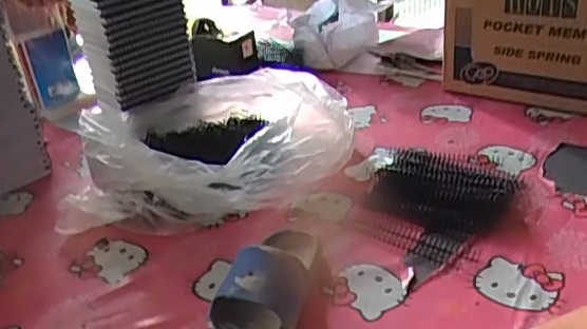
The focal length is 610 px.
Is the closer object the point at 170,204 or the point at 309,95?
the point at 170,204

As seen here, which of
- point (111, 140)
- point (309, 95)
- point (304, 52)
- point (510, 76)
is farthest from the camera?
point (304, 52)

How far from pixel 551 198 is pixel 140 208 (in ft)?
1.65

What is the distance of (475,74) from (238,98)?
407 millimetres

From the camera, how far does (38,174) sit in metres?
0.93

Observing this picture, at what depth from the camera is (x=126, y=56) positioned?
3.433 feet

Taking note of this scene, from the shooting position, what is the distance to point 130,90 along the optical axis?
104.4 cm

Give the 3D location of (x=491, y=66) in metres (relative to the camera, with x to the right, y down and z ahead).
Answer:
(0.321, -0.158, 0.995)

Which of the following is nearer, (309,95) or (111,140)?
(111,140)

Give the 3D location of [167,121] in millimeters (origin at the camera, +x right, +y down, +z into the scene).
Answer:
(-209, -71, 1016)

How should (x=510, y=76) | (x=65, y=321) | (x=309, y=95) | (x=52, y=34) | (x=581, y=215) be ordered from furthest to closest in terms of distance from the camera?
(x=52, y=34) → (x=510, y=76) → (x=309, y=95) → (x=581, y=215) → (x=65, y=321)

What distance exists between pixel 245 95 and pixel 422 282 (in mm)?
498

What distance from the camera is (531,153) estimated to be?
0.86m

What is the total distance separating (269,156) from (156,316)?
261 mm

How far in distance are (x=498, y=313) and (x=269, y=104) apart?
53.6 cm

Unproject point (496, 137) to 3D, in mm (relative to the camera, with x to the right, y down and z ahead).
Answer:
(301, -40, 909)

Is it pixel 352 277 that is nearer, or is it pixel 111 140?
pixel 352 277

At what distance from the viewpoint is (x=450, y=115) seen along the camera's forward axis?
3.330 ft

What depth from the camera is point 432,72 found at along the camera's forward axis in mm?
1186

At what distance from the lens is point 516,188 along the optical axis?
0.76 metres

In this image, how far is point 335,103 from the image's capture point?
858 millimetres

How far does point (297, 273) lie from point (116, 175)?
28.8 centimetres

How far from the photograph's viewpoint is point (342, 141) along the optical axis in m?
0.85
